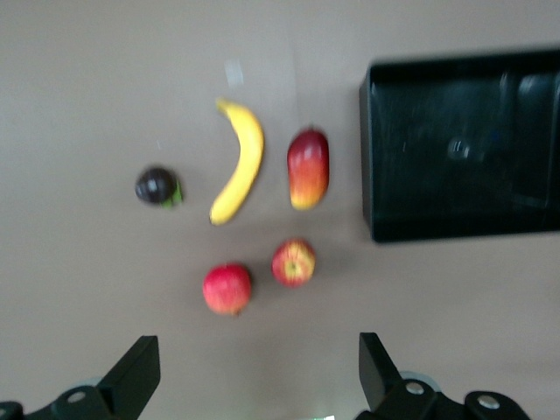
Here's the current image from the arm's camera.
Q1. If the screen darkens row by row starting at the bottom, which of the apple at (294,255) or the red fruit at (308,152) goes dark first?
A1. the apple

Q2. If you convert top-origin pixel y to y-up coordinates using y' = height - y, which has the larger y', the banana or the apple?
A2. the banana

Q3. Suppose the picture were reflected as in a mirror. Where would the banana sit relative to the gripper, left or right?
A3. right

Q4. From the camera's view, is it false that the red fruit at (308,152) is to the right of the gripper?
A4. no

